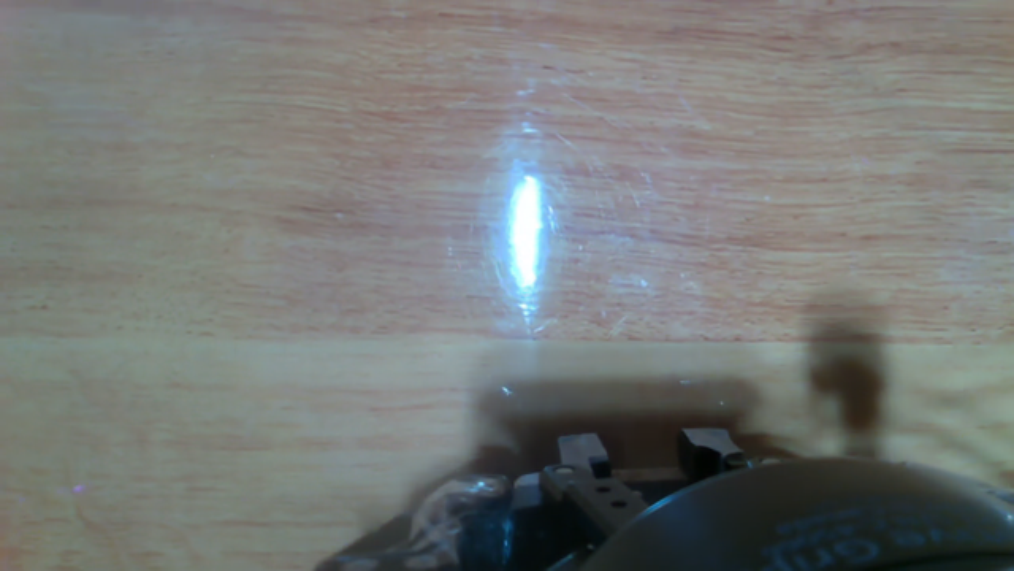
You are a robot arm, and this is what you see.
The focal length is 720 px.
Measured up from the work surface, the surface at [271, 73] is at 0.0 centimetres.
